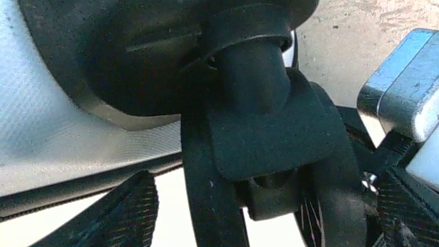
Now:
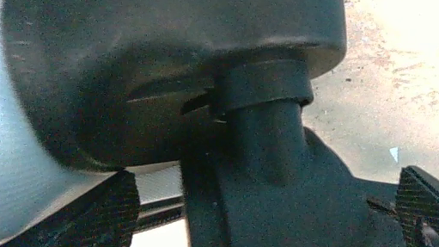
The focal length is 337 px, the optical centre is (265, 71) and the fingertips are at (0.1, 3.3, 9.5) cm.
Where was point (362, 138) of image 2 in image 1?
[353, 82]
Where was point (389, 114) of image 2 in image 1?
[378, 57]
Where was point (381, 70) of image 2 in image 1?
[368, 15]
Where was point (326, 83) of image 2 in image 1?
[314, 31]
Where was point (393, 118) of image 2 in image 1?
[381, 61]
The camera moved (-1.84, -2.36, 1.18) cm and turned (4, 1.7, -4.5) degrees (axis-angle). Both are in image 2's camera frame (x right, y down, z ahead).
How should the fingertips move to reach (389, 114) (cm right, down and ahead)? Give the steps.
Match in image 1: (378, 57)
Lens distortion: small
Without the rotation = (378, 57) rotated by (-4, -1.7, 4.5) degrees = (367, 89)
Disparity in y = 89 − 114 = -25 px
Pixels from centre = 89 − 71 = 18 px
Depth = (focal length × move down − pixels from centre × move ahead) ÷ disparity = (337 × (-2.36) − 18 × 1.18) ÷ (-25) = (-795.32 − 21.24) ÷ (-25) = -816.56 ÷ (-25) = 32.7 cm
Right of the camera = (x − centre x) × depth ÷ focal length = (389 − 265) × 32.7 ÷ 337 = 12.0 cm
Down from the camera = (y − centre y) × depth ÷ focal length = (114 − 71) × 32.7 ÷ 337 = 4.2 cm
From the fingertips = (right, down, depth) − fingertips = (12.0, 4.2, 32.7) − (0.1, 3.3, 9.5) = (11.9, 0.9, 23.2) cm
Between the fingers? no
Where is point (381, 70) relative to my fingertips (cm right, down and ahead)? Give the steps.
Match in image 1: (368, 15)
Lens distortion: small
Without the rotation = (368, 15) rotated by (-4, -1.7, 4.5) degrees = (359, 47)
Disparity in y = 47 − 70 = -23 px
Pixels from centre = 47 − 71 = -24 px
Depth = (focal length × move down − pixels from centre × move ahead) ÷ disparity = (337 × (-2.36) − (-24) × 1.18) ÷ (-23) = (-795.32 − (-28.32)) ÷ (-23) = -767 ÷ (-23) = 33.3 cm
Right of the camera = (x − centre x) × depth ÷ focal length = (381 − 265) × 33.3 ÷ 337 = 11.5 cm
Down from the camera = (y − centre y) × depth ÷ focal length = (70 − 71) × 33.3 ÷ 337 = -0.1 cm
From the fingertips = (right, down, depth) − fingertips = (11.5, -0.1, 33.3) − (0.1, 3.3, 9.5) = (11.4, -3.4, 23.8) cm
Between the fingers? no
